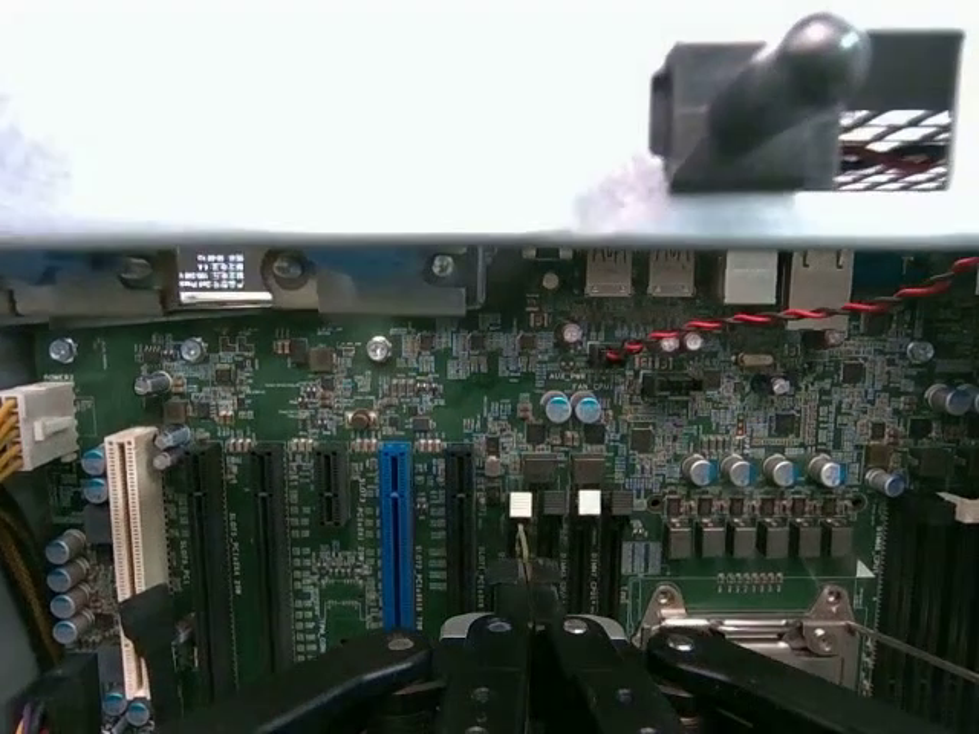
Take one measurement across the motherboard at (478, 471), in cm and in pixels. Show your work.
Physical size ≈ 29.8 cm
Edge pixels: (55, 521), (961, 416)
Apparent size = √((961 − 55)² + (521 − 416)²) = 912 px
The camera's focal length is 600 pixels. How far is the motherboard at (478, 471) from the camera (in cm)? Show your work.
Depth = focal length × physical size / apparent size = 600 × 29.8 / 912 = 19.6 cm
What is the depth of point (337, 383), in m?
0.19
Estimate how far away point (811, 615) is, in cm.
19.9
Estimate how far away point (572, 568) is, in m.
0.20
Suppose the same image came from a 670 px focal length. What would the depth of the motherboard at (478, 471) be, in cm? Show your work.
Depth = focal length × physical size / apparent size = 670 × 29.8 / 912 = 21.9 cm
